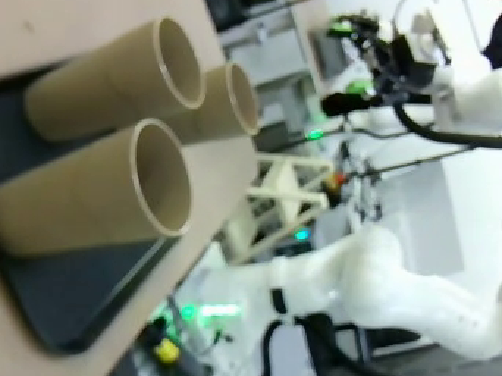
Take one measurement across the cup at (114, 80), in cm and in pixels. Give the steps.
Physical span ≈ 16.8 cm
Edge pixels: (25, 106), (196, 58)
Span in the image = sqrt((196 - 25)^2 + (106 - 58)^2) = 178 px
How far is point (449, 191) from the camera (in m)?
2.462
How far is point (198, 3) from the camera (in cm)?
98.5
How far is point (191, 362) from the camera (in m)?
0.894
